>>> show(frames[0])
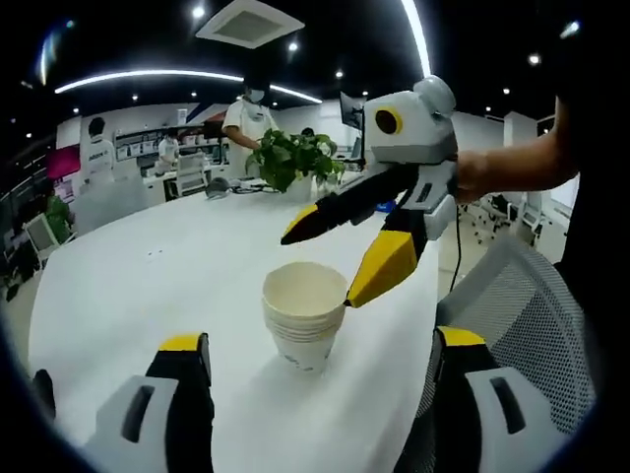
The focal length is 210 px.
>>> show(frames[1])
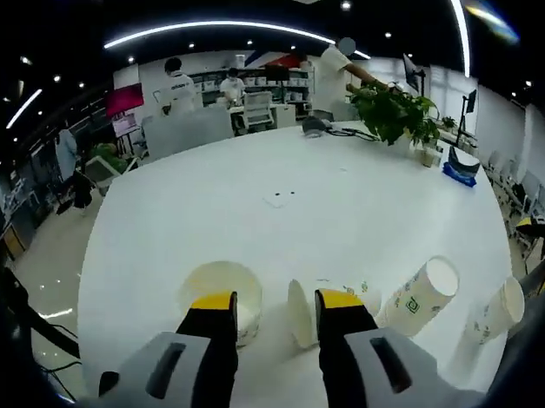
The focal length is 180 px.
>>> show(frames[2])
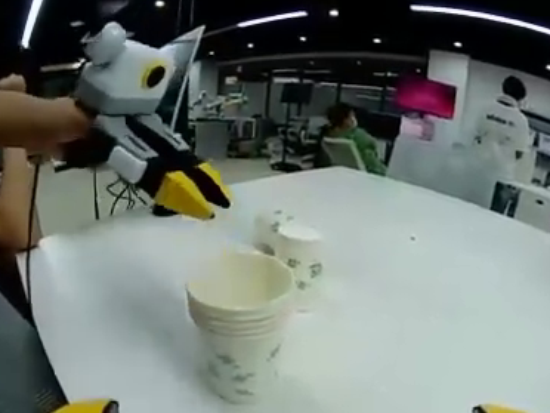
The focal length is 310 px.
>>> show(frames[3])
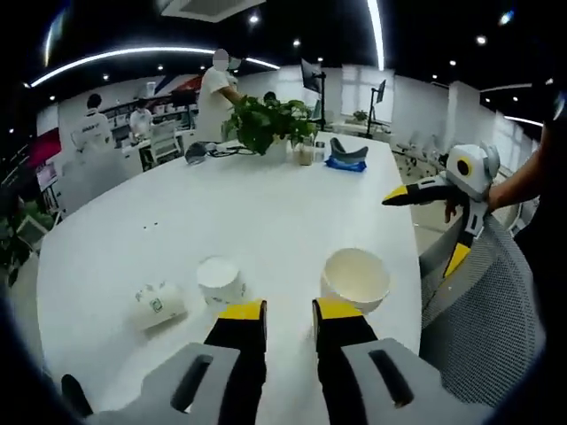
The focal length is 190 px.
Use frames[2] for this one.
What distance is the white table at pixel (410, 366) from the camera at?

25.5 cm

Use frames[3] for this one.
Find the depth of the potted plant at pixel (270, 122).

65.6 cm

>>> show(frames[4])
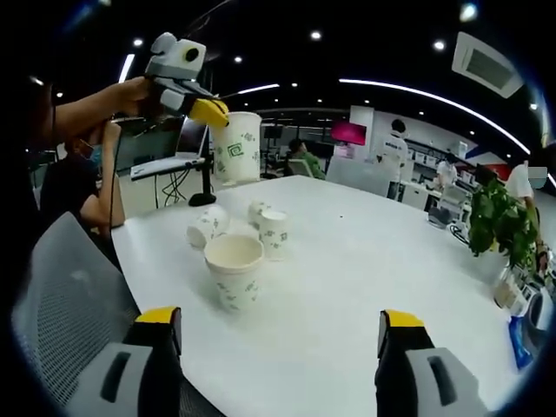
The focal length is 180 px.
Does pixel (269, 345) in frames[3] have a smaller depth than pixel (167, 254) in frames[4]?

yes

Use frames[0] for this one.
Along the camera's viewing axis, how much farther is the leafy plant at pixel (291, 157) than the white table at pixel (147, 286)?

41.2 cm

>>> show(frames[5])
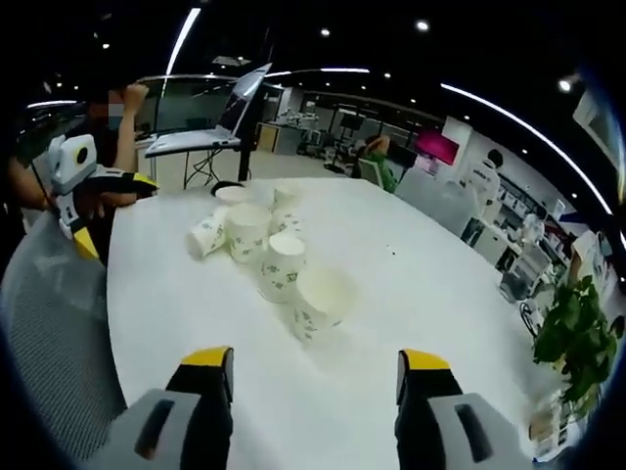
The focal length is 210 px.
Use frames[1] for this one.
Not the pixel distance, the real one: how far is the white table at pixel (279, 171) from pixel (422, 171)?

53.5 cm

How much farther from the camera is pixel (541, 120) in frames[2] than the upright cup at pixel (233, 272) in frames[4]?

305.3 cm

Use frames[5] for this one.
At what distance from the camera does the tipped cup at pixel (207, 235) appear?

30.5 cm

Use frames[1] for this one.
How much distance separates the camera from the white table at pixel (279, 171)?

50.6 cm

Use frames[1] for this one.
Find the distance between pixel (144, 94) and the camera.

290.2 cm

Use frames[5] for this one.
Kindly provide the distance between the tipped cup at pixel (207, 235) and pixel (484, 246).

275.0 cm

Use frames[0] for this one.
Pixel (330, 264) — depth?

42.3 cm

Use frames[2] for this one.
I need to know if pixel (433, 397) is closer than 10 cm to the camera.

no

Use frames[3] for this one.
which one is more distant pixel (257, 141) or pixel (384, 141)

pixel (384, 141)

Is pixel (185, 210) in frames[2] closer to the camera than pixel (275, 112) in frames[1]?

yes

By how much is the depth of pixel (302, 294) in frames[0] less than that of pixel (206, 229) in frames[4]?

17.1 cm

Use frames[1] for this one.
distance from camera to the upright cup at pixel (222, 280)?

14.2 cm

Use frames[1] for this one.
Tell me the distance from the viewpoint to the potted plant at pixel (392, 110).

48.7 cm

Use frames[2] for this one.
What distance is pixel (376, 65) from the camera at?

475.5 cm

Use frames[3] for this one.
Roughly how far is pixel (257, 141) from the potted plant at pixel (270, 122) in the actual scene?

10.0 cm

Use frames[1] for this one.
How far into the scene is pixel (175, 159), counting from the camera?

69.1 cm

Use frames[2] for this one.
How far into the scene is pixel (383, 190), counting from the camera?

99.0 cm

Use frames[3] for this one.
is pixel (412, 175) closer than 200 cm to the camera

no

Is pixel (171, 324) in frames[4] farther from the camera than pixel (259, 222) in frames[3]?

no

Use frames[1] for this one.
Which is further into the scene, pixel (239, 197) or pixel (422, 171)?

pixel (422, 171)

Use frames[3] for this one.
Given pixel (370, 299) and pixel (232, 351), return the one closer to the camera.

pixel (232, 351)

